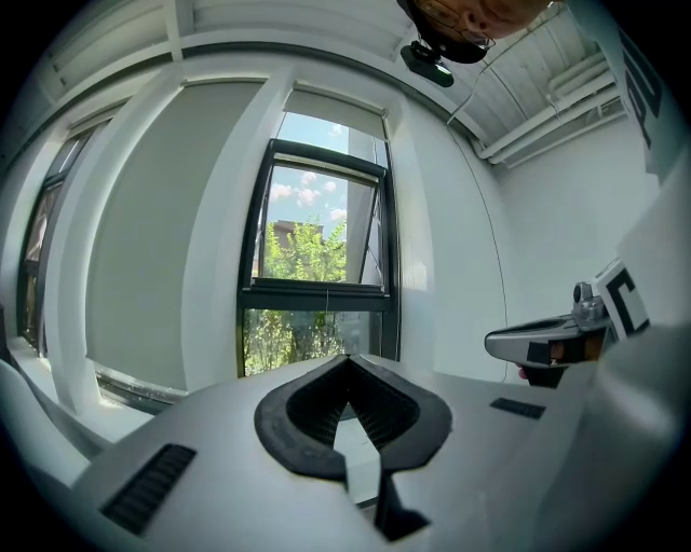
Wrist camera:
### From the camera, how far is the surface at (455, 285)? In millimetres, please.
654 millimetres

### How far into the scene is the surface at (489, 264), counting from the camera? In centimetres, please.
82.4 centimetres

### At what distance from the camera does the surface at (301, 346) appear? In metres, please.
0.764 metres

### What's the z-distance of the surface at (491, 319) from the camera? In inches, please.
29.9 inches

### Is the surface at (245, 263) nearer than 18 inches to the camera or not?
nope

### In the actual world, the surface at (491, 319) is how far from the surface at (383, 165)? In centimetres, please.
118.8 centimetres

